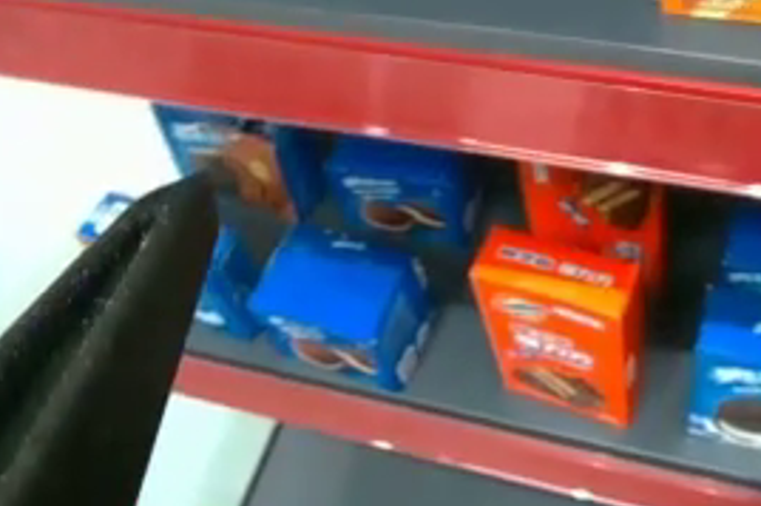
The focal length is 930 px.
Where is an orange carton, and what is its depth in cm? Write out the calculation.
Pixel: (555, 291)
Edge pixels: (480, 305), (636, 347)
Size in the image = sqrt((636 - 480)^2 + (347 - 305)^2) = 162 px
Real size: about 10.6 cm
Distance = focal length * real size / size in the image = 930 * 10.6 / 162 = 60.9 cm
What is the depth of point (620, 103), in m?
0.342
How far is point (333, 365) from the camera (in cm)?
75.8
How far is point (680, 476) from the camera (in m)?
0.692
